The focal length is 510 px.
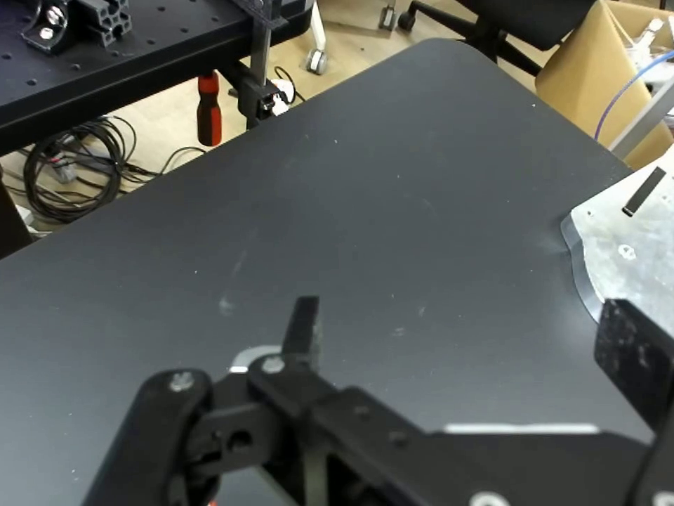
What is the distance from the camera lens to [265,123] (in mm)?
472

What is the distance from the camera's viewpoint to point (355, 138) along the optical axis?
0.485 m

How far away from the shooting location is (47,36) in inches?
14.68

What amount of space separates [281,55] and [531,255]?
1.403 metres

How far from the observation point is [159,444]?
0.298 ft

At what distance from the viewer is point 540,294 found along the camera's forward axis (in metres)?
0.430

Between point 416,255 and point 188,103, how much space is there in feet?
4.088

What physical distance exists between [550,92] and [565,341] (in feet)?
4.120

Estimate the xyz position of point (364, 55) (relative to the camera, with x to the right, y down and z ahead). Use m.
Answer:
(0.096, -0.676, 1.761)

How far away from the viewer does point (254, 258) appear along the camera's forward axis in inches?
15.54

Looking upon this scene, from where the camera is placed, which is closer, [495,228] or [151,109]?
[495,228]

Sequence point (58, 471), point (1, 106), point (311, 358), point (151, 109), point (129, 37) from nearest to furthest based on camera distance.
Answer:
point (311, 358) → point (58, 471) → point (1, 106) → point (129, 37) → point (151, 109)

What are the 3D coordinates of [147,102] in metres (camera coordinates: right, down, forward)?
(-0.523, -0.417, 1.461)

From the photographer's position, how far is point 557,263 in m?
0.451

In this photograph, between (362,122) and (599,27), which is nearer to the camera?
(362,122)

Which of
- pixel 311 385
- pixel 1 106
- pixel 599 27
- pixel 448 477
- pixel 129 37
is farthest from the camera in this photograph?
pixel 599 27

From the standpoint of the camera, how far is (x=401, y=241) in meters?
0.431

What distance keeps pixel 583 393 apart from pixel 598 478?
346mm

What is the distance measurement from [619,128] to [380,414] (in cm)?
122.9

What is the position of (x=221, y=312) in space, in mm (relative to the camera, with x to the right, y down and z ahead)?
(-81, 42, 367)

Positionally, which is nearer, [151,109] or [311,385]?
[311,385]

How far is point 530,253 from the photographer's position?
45.2 centimetres

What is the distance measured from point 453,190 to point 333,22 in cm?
154.0
